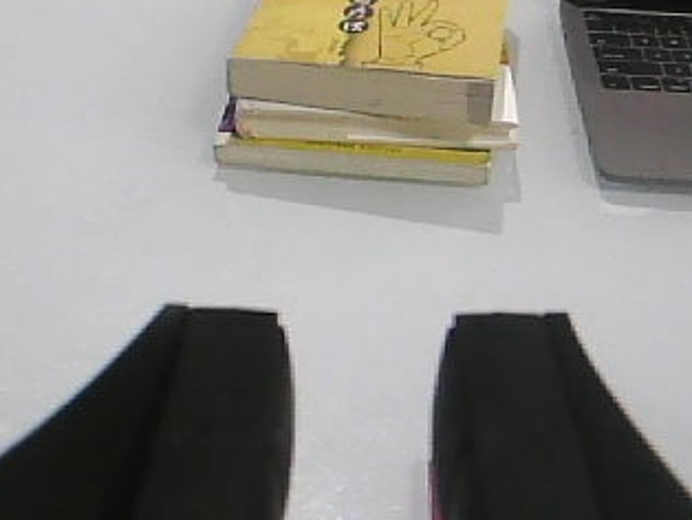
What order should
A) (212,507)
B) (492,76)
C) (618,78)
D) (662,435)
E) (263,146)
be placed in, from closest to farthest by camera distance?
(212,507) → (662,435) → (492,76) → (263,146) → (618,78)

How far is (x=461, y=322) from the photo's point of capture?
0.367 ft

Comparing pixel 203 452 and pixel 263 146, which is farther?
pixel 263 146

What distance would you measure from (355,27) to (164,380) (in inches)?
20.21

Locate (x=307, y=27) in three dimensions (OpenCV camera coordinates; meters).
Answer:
(-0.022, -0.129, 0.593)

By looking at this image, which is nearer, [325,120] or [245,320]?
[245,320]

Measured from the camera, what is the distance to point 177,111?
2.090 ft

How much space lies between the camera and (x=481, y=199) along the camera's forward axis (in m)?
0.58

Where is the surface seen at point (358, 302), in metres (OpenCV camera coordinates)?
(0.006, 0.020, 0.522)

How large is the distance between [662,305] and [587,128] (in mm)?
140

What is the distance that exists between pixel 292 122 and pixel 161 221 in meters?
0.09

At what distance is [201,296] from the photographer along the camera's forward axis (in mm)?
520

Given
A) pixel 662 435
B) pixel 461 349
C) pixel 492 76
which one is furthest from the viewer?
pixel 492 76

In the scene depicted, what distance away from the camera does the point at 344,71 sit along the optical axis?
22.13 inches

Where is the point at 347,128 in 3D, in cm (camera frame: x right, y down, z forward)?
(0.1, -7.1, 58.4)

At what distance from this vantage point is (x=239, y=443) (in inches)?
3.59

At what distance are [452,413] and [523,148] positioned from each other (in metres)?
0.53

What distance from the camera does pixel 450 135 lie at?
58.1 centimetres

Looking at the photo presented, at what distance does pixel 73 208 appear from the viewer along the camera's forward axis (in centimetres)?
56.7

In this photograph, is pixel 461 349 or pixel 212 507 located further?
pixel 461 349

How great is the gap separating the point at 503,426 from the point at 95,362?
413 millimetres

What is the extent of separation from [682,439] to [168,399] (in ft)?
1.33

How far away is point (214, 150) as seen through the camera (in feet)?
1.95
